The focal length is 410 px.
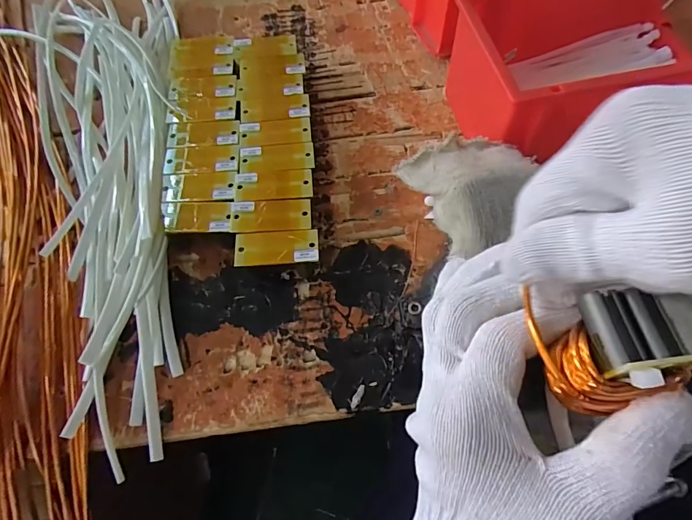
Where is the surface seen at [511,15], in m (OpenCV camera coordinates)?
(0.162, -0.239, 0.406)

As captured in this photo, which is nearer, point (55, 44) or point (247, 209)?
point (247, 209)

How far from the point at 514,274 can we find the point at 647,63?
38.9cm

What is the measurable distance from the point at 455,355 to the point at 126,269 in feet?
0.914

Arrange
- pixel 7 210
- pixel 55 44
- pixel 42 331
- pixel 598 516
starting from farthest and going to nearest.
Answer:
pixel 55 44, pixel 7 210, pixel 42 331, pixel 598 516

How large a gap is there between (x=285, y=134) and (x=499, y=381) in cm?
31.8

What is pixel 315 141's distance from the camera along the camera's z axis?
0.447 metres

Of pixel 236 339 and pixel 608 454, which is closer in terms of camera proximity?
pixel 608 454

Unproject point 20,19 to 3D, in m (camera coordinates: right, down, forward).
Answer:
(-0.445, -0.329, 0.566)

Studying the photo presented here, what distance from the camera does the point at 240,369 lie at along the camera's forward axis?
342 millimetres

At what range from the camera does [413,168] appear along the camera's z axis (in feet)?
1.123

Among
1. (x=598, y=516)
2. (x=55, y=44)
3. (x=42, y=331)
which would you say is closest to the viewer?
(x=598, y=516)

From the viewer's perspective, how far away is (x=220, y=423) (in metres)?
0.326

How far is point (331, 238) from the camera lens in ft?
1.287

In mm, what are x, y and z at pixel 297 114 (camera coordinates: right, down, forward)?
(-50, -149, 423)

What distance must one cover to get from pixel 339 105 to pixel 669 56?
13.19 inches

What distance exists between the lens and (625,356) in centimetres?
15.7

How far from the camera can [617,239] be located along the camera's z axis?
0.150 metres

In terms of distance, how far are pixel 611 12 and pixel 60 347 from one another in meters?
0.603

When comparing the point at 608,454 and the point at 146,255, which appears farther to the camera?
the point at 146,255

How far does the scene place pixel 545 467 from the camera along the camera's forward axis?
171 millimetres

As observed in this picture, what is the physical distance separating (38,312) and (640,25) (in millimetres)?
644

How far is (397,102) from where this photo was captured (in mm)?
471
